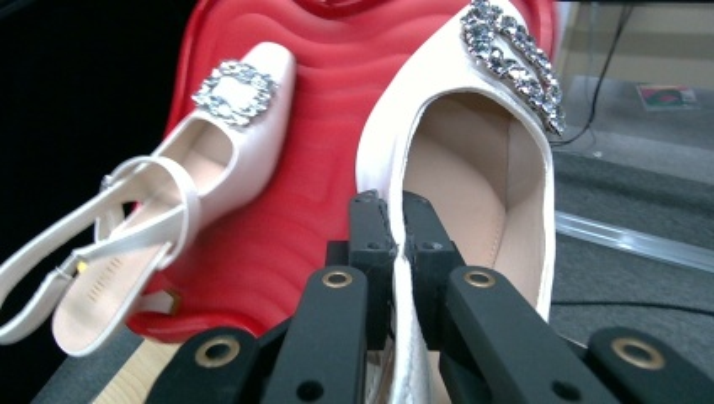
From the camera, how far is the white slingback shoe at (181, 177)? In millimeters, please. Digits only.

208

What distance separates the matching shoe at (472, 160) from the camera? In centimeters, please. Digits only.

16.5

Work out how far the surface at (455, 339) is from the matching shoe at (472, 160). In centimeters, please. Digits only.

10.8

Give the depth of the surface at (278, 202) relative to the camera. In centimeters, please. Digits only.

26.0

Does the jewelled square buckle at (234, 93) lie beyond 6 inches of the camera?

Yes.

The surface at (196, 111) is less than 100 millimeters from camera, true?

No.

